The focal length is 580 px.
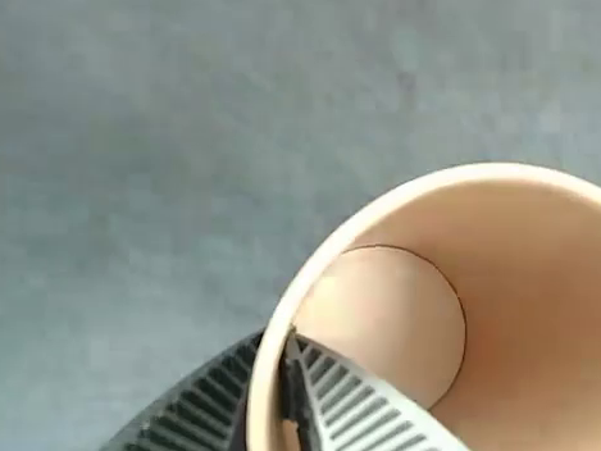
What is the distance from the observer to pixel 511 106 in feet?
0.847

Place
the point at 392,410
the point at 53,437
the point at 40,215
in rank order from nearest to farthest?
1. the point at 392,410
2. the point at 53,437
3. the point at 40,215

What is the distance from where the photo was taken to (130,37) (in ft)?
0.944

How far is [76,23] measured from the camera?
0.293 metres

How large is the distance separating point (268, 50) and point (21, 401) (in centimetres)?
19.4

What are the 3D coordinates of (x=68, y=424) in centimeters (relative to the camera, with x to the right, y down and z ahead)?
(-10.1, 8.7, 25.0)

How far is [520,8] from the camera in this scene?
0.267 meters

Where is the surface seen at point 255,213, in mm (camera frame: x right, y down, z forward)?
(-20, -5, 262)

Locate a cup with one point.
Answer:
(545, 335)

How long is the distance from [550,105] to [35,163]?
0.780 ft

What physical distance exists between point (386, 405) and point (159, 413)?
0.129 feet

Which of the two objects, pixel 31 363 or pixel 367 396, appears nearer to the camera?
pixel 367 396

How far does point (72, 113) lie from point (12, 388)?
130 millimetres

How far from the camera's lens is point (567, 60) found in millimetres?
259

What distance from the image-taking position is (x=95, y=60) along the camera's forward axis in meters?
0.287

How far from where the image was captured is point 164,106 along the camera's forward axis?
0.278 m

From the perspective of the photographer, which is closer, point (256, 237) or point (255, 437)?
point (255, 437)

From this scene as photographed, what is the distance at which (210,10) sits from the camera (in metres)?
0.285
